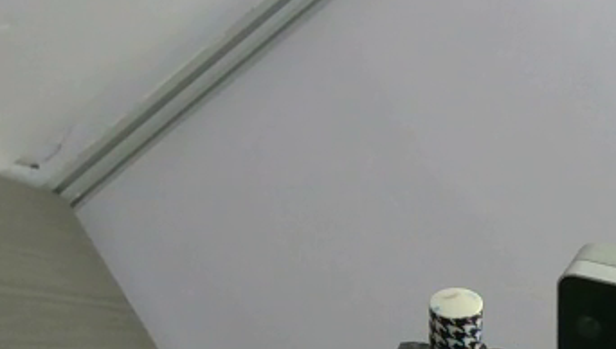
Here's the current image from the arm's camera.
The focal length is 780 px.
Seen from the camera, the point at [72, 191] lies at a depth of 87 cm.
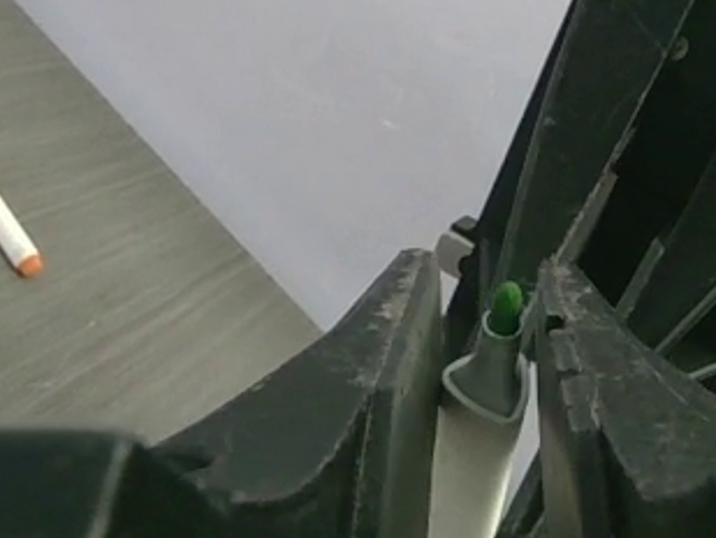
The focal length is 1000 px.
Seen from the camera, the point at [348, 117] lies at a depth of 71 cm.
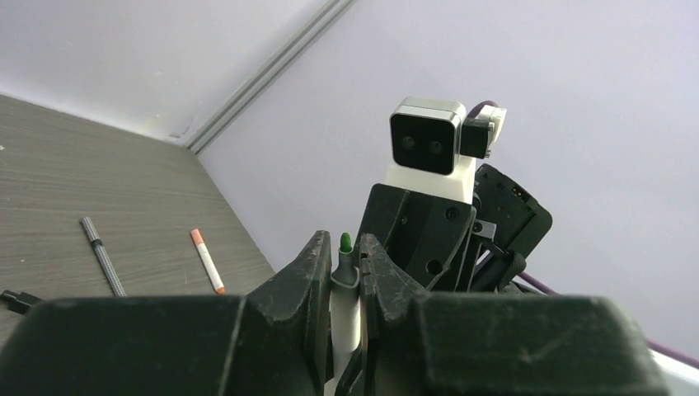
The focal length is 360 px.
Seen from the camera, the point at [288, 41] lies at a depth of 76 cm.
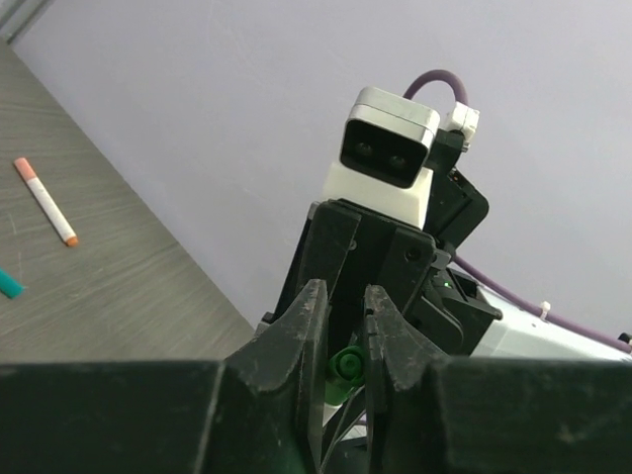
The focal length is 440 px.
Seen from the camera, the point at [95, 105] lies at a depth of 71 cm.
